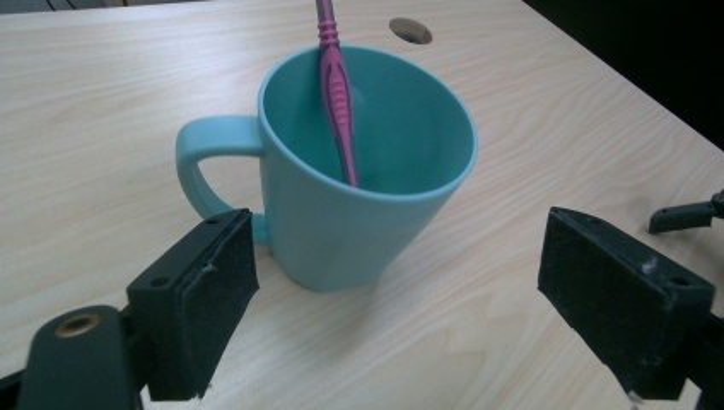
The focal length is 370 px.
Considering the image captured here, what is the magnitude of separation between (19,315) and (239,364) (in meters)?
0.098

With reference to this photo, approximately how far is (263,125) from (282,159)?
0.53 inches

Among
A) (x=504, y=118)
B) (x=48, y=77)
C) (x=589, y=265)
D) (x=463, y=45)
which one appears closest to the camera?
(x=589, y=265)

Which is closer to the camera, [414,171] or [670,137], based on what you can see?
[414,171]

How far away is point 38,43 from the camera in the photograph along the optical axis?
25.3 centimetres

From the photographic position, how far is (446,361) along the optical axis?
19.8 centimetres

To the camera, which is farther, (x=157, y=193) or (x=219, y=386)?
(x=157, y=193)

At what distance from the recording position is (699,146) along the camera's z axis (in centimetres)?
41.8

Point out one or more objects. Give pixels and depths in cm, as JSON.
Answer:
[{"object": "mug", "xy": [367, 205], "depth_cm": 12.3}]

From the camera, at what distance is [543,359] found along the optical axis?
21.3cm

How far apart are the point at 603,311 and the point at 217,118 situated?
5.07 inches

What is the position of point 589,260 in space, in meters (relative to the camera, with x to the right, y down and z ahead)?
(0.049, 0.012, 0.079)

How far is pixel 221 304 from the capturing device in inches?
3.10

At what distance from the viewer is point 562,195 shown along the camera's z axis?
0.994 feet

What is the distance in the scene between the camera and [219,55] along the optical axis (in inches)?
11.54

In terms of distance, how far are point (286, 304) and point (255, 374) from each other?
0.036 meters

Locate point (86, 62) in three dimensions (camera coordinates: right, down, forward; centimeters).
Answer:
(-19.1, -9.9, 25.4)

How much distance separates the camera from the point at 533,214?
0.924ft
